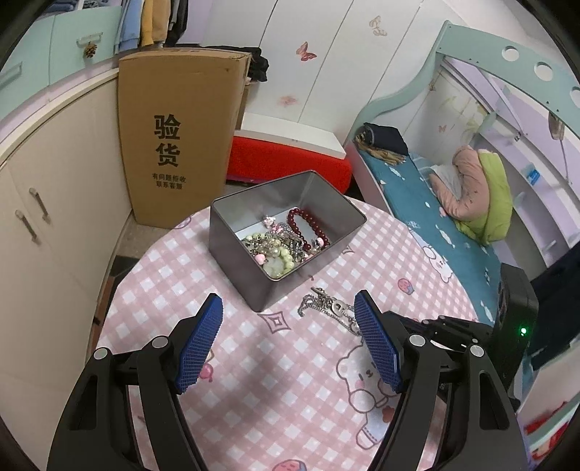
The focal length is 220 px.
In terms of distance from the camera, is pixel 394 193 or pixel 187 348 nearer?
pixel 187 348

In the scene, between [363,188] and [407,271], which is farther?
[363,188]

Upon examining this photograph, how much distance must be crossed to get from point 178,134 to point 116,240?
1.890 ft

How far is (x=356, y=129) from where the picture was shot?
4.489 feet

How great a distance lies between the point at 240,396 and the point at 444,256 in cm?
109.4

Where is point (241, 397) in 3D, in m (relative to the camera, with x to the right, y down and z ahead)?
(-0.038, 0.133, 0.155)

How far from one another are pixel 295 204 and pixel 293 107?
1.28 m

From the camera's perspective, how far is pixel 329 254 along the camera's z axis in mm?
218

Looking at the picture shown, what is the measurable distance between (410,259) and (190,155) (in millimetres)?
788

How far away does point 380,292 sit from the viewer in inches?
10.58

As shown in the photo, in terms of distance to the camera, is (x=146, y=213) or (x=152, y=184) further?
(x=146, y=213)

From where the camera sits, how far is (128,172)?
75.0 centimetres

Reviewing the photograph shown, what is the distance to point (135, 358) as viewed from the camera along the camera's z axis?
0.07 meters

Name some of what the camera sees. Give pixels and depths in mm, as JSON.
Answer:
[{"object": "tall cardboard box", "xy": [178, 137], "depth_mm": 677}]

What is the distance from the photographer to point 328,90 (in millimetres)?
1184

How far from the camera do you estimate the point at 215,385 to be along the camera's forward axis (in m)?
0.15

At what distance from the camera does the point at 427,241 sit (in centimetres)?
90.8

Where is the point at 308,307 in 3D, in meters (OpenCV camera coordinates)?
(0.023, 0.070, 0.228)
